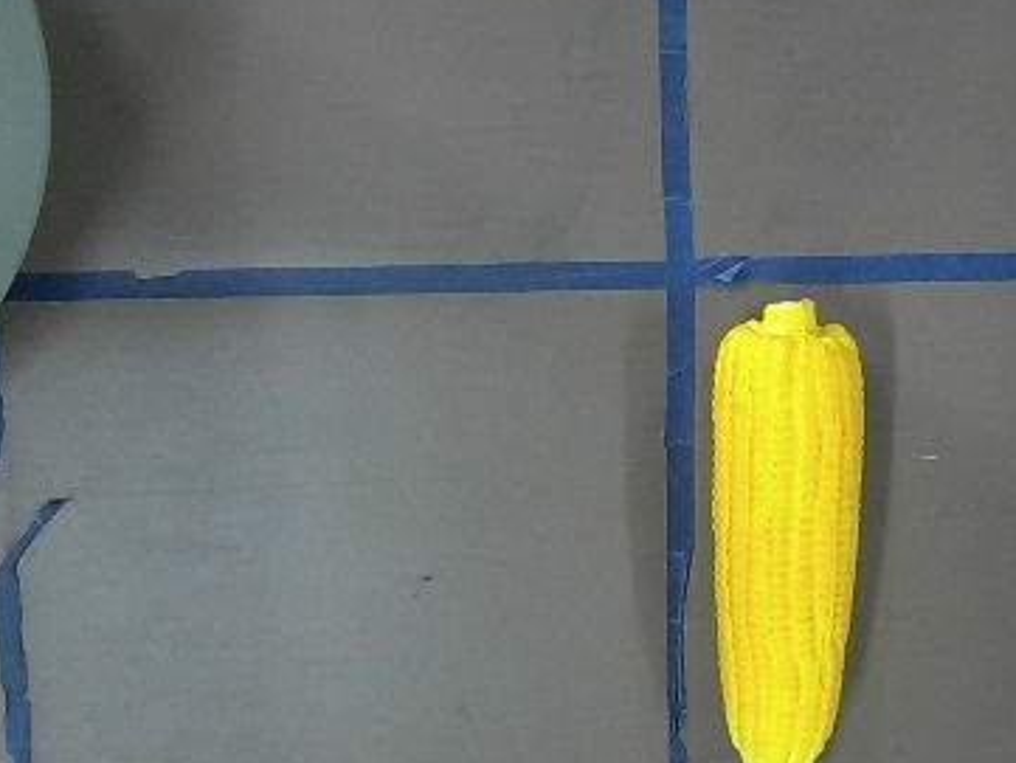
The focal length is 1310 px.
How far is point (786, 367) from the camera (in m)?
0.426
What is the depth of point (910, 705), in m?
0.492
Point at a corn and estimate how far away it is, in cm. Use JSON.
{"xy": [786, 370], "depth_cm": 42.6}
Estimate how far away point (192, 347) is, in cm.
46.2
